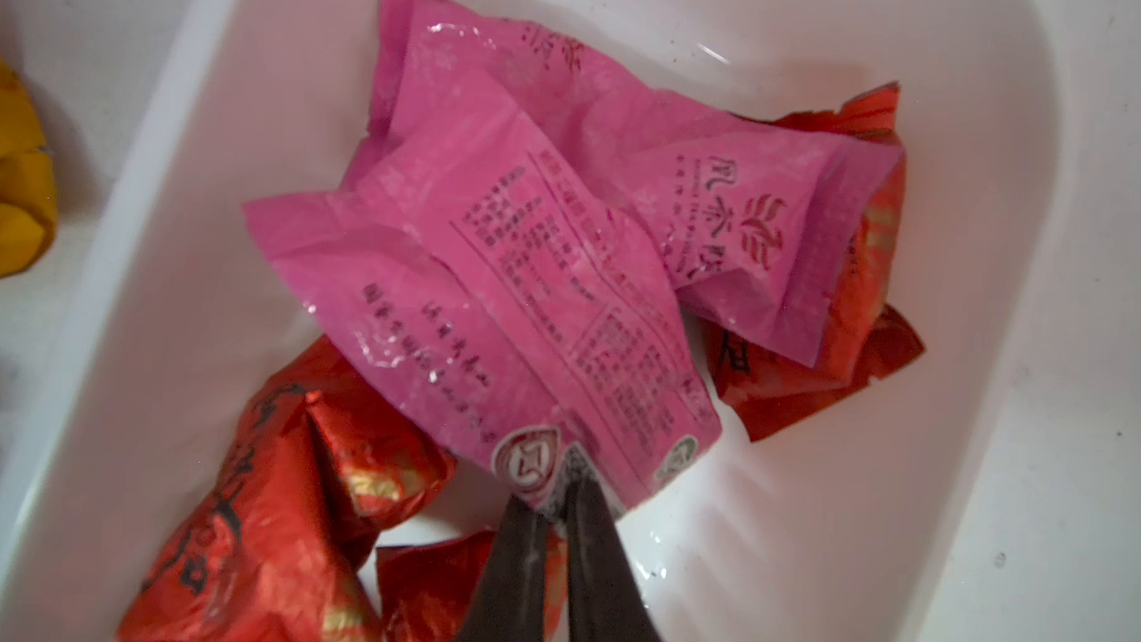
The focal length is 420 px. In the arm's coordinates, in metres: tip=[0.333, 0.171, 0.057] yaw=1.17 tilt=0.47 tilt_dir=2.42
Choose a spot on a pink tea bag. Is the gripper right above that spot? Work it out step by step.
Pink tea bag: at (487, 291)
Spot straight below the gripper: (571, 507)
Offset right in the image ~ -0.019 m
Offset up in the image ~ 0.046 m
Image right, in the arm's axes = (cos(yaw), sin(yaw)) = (cos(1.17), sin(1.17)) = (0.390, 0.921)
Image up, in the arm's axes = (-sin(yaw), cos(yaw)) = (-0.921, 0.390)
Move = offset right * image right + offset up * image up = -0.019 * (0.390, 0.921) + 0.046 * (-0.921, 0.390) = (-0.050, 0.000) m
Target = tip + move = (0.333, 0.171) + (-0.050, 0.000) = (0.283, 0.171) m
Distance to move = sqrt((-0.050)**2 + 0.000**2) = 0.050 m
Lined up (within 0.02 m)? 0.050 >= 0.02, so no
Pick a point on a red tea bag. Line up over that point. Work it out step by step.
Red tea bag: at (436, 598)
Spot straight below the gripper: (571, 507)
Offset right in the image ~ -0.030 m
Offset up in the image ~ -0.020 m
Image right, in the arm's axes = (cos(yaw), sin(yaw)) = (cos(1.17), sin(1.17)) = (0.390, 0.921)
Image up, in the arm's axes = (-sin(yaw), cos(yaw)) = (-0.921, 0.390)
Move = offset right * image right + offset up * image up = -0.030 * (0.390, 0.921) + (-0.020) * (-0.921, 0.390) = (0.007, -0.035) m
Target = tip + move = (0.333, 0.171) + (0.007, -0.035) = (0.340, 0.136) m
Distance to move = sqrt(0.007**2 + (-0.035)**2) = 0.036 m
Lined up already (within 0.02 m)? 0.036 >= 0.02, so no
